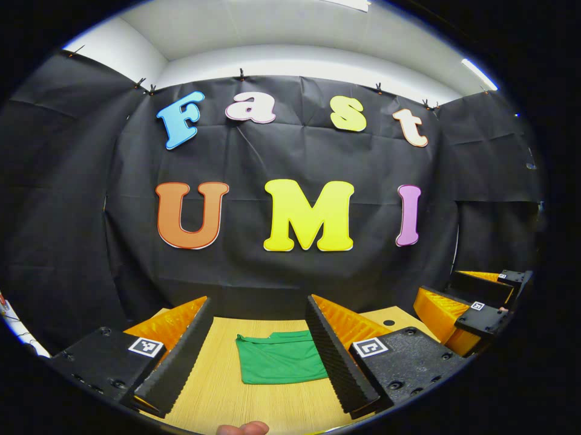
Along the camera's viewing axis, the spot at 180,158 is 708 millimeters out.
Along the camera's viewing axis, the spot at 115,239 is 589 millimeters out.
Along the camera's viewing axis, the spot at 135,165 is 643 millimeters out.
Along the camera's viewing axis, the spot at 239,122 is 743 millimeters out.
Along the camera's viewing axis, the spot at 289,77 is 792 millimeters out.
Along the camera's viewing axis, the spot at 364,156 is 774 millimeters out.
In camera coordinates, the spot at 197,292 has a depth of 677 millimeters.
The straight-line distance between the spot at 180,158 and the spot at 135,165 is 233 millimeters.
